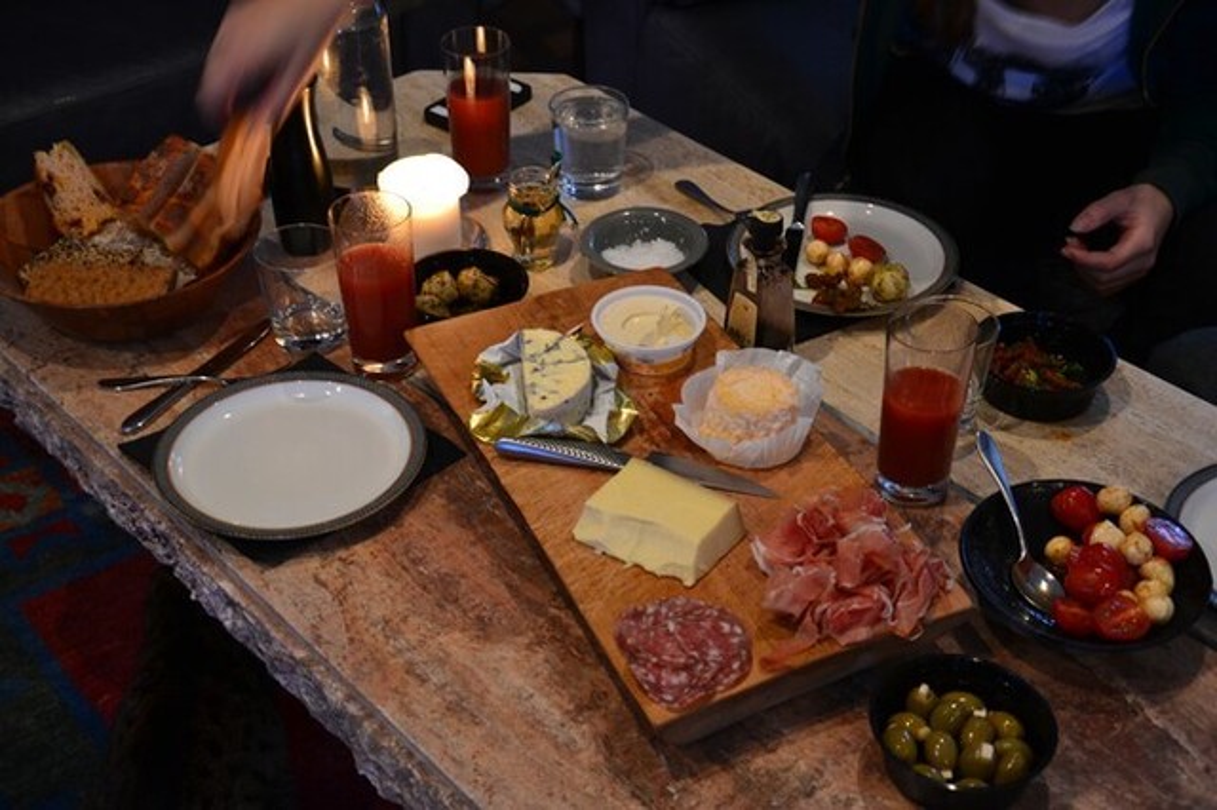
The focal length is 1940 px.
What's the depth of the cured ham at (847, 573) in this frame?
49.8in

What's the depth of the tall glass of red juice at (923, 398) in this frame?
53.7in

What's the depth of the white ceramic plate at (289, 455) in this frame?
56.4in

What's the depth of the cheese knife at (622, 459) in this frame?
54.5in

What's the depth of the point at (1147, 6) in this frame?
71.6in

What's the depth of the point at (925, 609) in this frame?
49.9in

